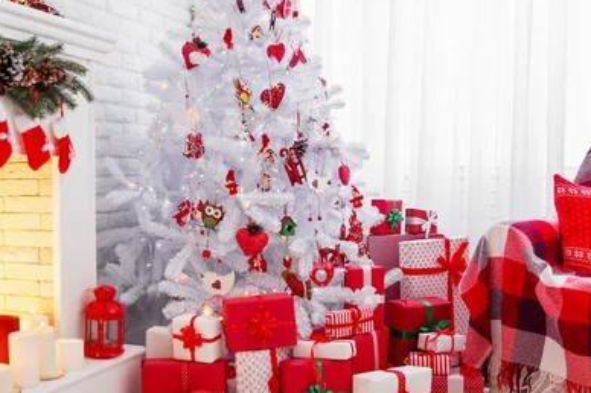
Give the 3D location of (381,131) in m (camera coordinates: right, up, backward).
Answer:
(0.44, 0.33, -3.69)

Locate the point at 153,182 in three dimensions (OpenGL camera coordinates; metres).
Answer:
(-0.56, 0.06, -2.82)

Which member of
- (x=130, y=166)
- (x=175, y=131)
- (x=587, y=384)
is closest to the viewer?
(x=587, y=384)

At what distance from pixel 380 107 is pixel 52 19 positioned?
6.49 feet

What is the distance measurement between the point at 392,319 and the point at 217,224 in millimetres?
766

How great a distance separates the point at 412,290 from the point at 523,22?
4.66ft

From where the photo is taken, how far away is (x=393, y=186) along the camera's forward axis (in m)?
3.62

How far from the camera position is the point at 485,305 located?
2.51 metres

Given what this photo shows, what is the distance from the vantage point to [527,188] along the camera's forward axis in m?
3.38

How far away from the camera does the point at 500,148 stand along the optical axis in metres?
3.47

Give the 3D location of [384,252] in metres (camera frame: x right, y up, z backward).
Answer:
(0.38, -0.24, -3.06)

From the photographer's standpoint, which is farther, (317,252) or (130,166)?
(130,166)

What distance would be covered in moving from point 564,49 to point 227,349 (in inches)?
82.1

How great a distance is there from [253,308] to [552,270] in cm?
102

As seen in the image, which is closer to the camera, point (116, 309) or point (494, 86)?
point (116, 309)

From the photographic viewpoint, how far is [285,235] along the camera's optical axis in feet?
8.50

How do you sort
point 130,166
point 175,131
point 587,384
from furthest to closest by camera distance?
point 130,166 > point 175,131 > point 587,384

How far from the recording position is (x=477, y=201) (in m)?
3.47

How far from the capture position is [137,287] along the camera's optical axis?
279cm

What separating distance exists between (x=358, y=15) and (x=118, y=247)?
1.77m

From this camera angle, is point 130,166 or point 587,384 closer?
point 587,384

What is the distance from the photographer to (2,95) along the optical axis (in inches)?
74.6

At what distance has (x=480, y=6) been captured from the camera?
11.4ft
